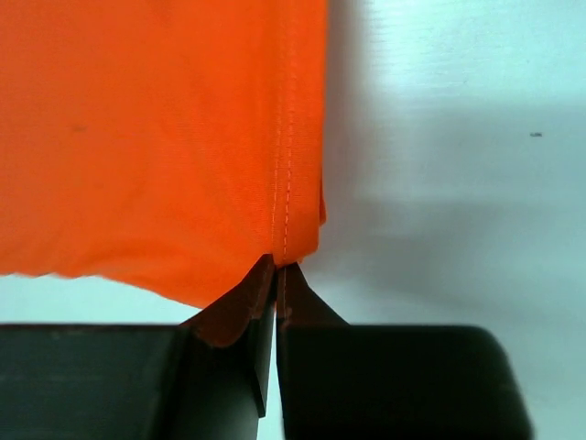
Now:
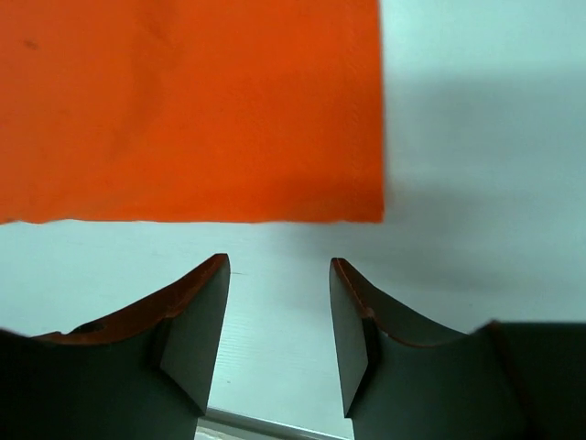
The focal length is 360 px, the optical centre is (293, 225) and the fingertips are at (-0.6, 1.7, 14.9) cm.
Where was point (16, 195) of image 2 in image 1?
[53, 252]
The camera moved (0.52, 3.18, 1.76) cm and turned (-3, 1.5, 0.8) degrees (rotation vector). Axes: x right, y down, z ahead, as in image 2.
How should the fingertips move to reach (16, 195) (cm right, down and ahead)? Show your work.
In image 1: (53, 252)
Lens distortion: small
Without the rotation = (53, 252) rotated by (3, -1.5, -0.8) degrees = (40, 237)
Parallax in y = 237 - 195 = 42 px
Pixels from centre = 237 - 225 = 12 px
Depth = (focal length · move down - pixels from centre · move ahead) / parallax = (360 · 3.18 - 12 · 1.76) / 42 = (1144.8 - 21.12) / 42 = 1123.68 / 42 = 26.8 cm
Right of the camera ≈ -21.0 cm
Down from the camera ≈ -2.2 cm
Offset = (right, down, depth) - fingertips = (-21.0, -2.2, 26.8) - (-0.6, 1.7, 14.9) = (-20.4, -3.9, 11.9) cm
Is that point where the fingertips would close? no
